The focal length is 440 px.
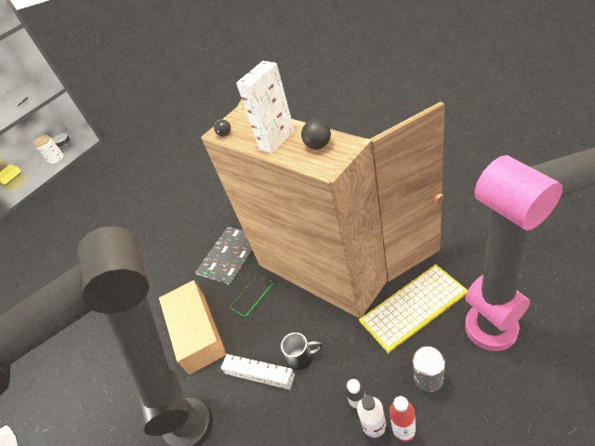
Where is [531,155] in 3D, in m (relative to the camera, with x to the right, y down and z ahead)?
(0.850, -0.245, 1.592)

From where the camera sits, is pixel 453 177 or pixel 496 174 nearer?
pixel 496 174

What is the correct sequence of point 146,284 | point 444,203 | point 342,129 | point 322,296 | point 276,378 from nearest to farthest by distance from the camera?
point 146,284
point 276,378
point 322,296
point 444,203
point 342,129

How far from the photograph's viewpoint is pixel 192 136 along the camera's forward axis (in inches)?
85.52

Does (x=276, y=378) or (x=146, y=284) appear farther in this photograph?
(x=276, y=378)

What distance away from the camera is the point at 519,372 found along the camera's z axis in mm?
1100

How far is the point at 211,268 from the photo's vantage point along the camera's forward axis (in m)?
1.544

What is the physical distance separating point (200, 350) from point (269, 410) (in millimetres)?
253

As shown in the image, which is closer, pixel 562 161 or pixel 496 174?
pixel 496 174

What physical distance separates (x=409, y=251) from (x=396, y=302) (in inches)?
6.18

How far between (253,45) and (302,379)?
217.9 centimetres

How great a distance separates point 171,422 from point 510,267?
84.4 cm

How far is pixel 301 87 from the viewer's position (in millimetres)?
2262

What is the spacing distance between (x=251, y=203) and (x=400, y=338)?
1.823ft

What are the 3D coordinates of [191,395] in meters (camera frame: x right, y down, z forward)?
(-0.303, 0.491, 1.247)

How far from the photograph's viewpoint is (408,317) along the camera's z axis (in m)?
1.247

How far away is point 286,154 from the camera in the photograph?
39.57 inches

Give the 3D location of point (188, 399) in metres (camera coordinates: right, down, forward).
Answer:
(-0.300, 0.484, 1.204)

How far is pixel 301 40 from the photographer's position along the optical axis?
8.644ft

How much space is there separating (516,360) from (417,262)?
1.265 ft

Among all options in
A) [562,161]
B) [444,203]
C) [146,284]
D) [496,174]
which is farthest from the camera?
[444,203]

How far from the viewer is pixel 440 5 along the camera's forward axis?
8.391 feet

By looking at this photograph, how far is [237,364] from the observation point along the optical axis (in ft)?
4.054
